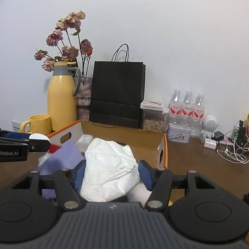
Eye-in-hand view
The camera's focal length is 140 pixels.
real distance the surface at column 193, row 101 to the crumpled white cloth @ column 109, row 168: 0.668 metres
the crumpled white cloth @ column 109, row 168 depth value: 0.126 metres
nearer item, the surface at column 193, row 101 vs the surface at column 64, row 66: the surface at column 64, row 66
